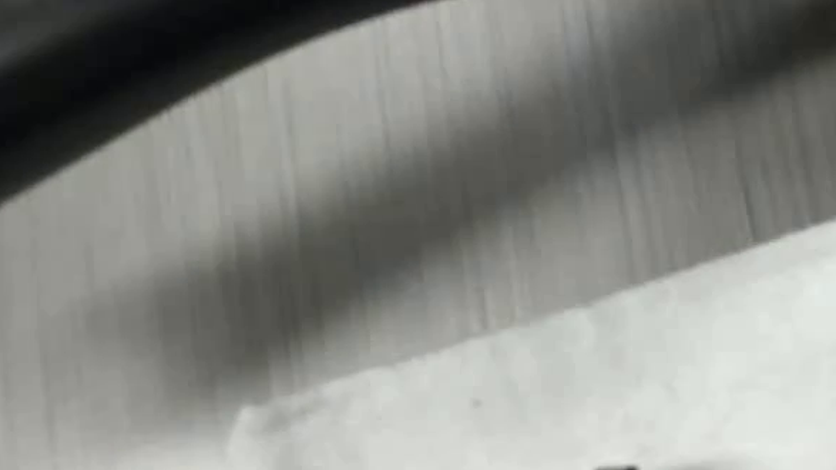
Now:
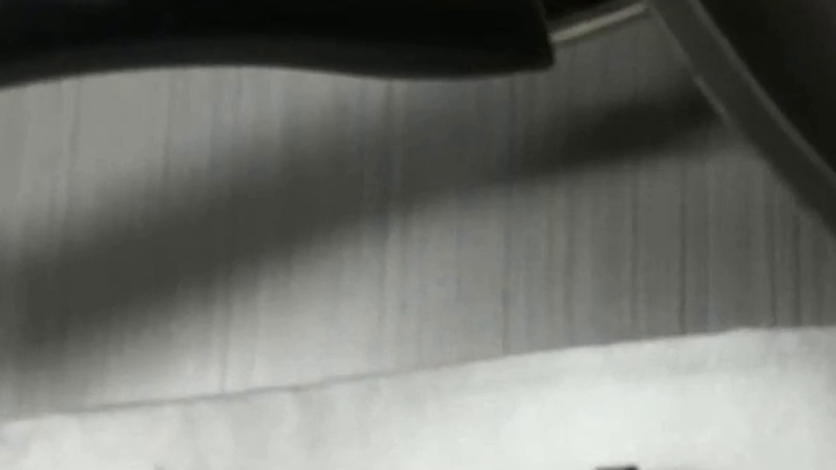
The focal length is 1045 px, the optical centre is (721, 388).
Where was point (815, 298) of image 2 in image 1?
out of view
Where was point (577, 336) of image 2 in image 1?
[827, 223]
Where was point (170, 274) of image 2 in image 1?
[412, 240]
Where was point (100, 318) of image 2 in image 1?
[352, 295]
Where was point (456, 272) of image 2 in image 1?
[693, 185]
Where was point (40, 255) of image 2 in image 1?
[281, 246]
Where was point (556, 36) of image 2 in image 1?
out of view
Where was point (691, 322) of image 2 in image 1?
out of view
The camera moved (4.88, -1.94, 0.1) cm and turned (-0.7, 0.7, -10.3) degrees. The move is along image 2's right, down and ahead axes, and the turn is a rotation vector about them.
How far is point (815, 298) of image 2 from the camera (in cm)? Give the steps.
Match in image 1: out of view, so can't triangulate
Estimated depth ≈ 19.0 cm
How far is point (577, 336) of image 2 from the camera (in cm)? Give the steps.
Match in image 1: (827, 223)
Lens distortion: small
With the camera's turn undone = (827, 223) rotated by (0.7, -0.7, 10.3) degrees = (843, 231)
Disparity in x = 843 - 577 = 266 px
Pixels from centre = 843 - 721 = 122 px
Depth = (focal length · move right - pixels from centre · move ahead) / disparity = (1045 · 4.88 - 122 · 0.1) / 266 = (5099.6 - 12.2) / 266 = 5087.4 / 266 = 19.1 cm
